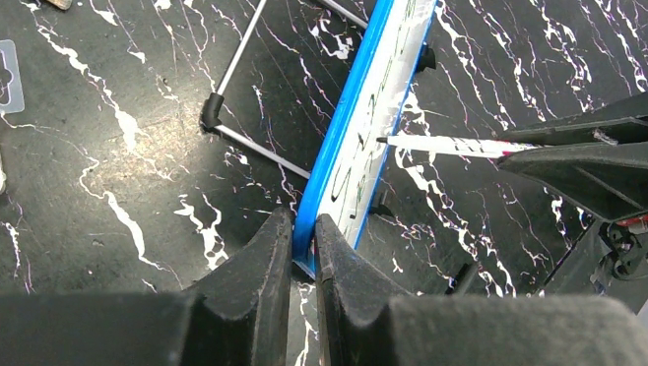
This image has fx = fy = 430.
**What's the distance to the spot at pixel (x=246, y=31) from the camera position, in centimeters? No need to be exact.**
33

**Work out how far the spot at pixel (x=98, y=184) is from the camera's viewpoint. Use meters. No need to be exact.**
0.28

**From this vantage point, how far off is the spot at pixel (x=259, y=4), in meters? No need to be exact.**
0.34

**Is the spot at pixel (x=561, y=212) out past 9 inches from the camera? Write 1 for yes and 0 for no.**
1

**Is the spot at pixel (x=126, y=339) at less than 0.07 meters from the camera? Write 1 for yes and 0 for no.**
1

